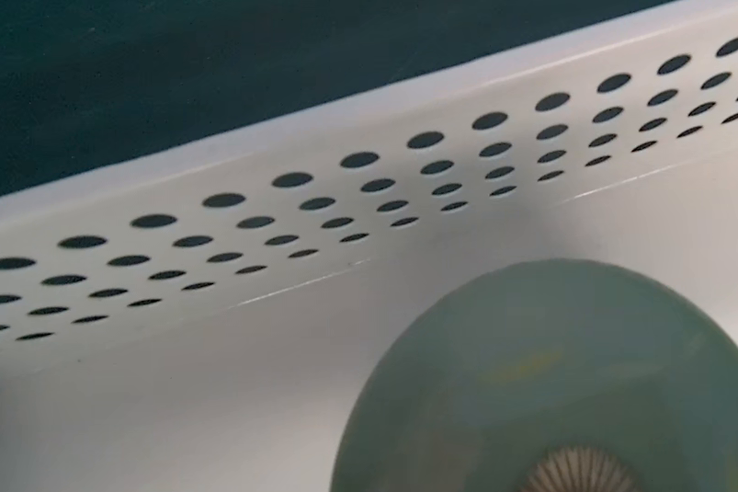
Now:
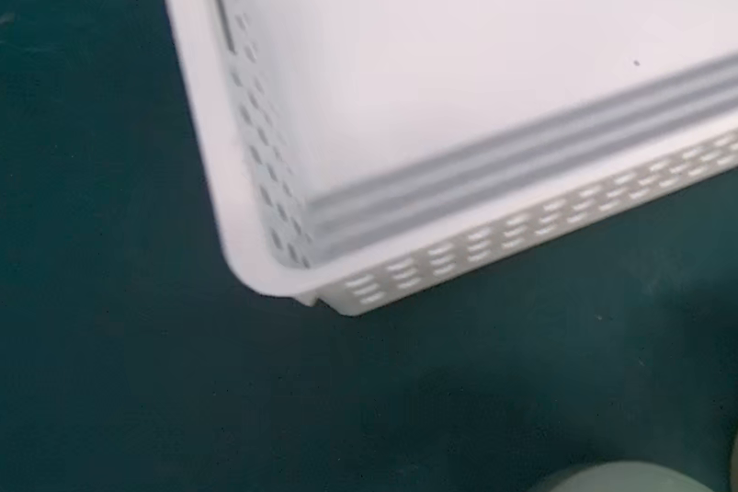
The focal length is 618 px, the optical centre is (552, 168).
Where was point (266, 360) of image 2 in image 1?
out of view
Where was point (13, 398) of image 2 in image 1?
out of view
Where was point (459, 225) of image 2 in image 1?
out of view
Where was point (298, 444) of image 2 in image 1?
out of view
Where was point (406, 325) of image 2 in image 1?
out of view
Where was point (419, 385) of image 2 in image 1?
out of view
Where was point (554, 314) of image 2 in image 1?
out of view
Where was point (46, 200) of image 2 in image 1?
out of view
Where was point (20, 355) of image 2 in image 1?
out of view
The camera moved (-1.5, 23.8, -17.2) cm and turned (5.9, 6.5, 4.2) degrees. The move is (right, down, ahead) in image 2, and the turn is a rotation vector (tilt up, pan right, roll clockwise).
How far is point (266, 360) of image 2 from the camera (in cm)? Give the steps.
Match in image 1: out of view, so can't triangulate
Estimated depth ≈ 24.5 cm
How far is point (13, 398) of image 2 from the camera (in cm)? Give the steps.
Match in image 1: out of view, so can't triangulate
Estimated depth ≈ 23.2 cm
